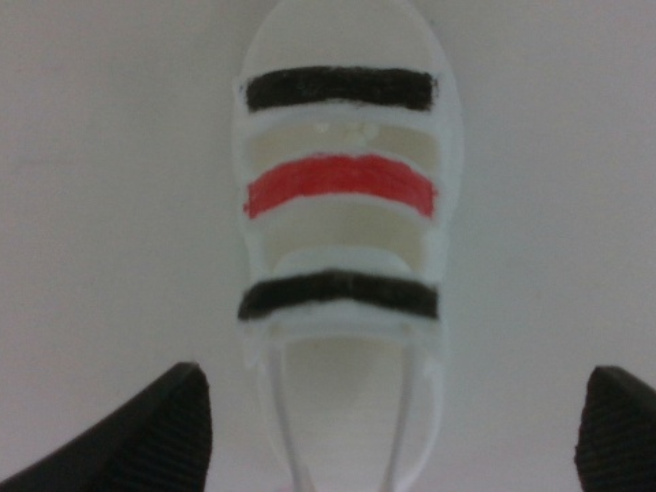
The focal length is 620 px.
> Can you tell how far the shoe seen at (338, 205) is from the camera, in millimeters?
137 mm, roughly.
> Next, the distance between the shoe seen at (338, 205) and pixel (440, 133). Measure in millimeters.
That's roughly 45 mm.
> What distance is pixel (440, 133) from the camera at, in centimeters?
It's roughly 16.6 cm from the lens.
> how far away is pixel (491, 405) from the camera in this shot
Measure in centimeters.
Somewhere near 17.6 cm.
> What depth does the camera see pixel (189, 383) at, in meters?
Roughly 0.107 m from the viewpoint.
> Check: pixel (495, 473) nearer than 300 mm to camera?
Yes.
